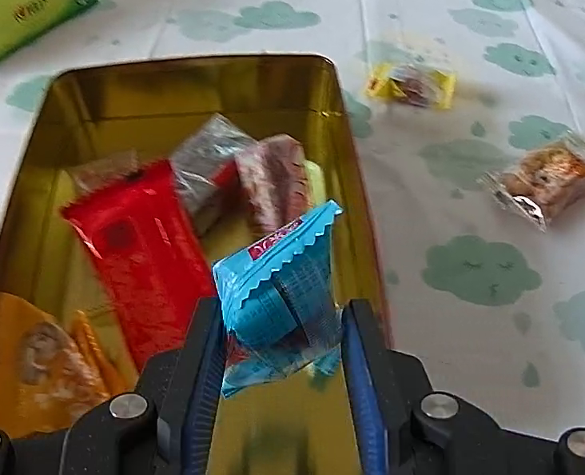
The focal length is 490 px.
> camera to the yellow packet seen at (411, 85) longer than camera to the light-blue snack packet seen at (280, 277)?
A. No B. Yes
B
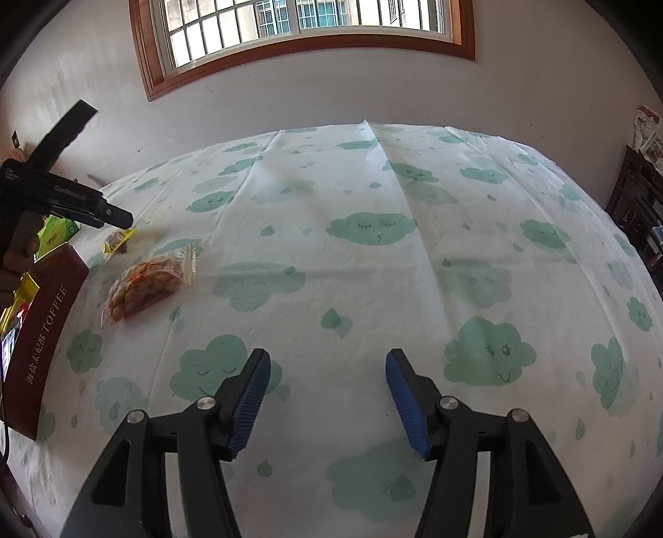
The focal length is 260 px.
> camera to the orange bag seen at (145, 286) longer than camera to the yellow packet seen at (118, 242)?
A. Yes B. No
B
